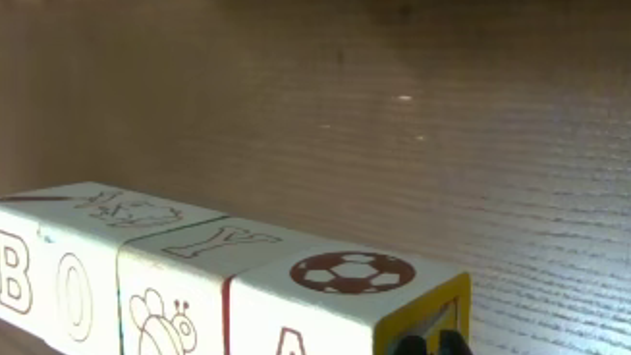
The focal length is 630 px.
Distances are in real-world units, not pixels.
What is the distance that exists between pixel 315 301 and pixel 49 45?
0.388 metres

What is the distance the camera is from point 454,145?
23.6 centimetres

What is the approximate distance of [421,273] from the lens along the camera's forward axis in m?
0.114

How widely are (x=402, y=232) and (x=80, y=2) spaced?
0.264 meters

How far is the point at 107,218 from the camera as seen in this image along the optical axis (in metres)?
0.151

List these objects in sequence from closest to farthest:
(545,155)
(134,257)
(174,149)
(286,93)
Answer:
(134,257), (545,155), (286,93), (174,149)

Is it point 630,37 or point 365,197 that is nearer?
point 630,37

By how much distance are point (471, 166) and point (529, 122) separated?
0.095ft

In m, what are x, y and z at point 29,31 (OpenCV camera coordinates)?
(-0.188, -0.098, 0.450)

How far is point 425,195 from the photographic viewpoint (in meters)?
0.248

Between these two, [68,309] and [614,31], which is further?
[614,31]

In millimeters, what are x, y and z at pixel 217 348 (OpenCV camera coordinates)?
(-17, 30, 115)

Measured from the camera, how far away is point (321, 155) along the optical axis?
0.929 feet

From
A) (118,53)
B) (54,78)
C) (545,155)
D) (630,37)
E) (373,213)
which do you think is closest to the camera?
(630,37)

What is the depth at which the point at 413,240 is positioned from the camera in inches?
10.00

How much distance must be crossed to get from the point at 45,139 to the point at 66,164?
2.9cm

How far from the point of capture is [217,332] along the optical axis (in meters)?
0.114

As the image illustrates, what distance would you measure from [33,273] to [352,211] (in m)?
0.145

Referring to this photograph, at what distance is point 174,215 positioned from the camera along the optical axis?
0.155m

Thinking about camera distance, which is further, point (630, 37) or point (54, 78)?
point (54, 78)

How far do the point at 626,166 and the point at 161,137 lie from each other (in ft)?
0.827

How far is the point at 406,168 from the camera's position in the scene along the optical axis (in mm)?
252

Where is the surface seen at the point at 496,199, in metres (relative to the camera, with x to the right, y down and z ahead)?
(0.067, 0.008, 0.226)
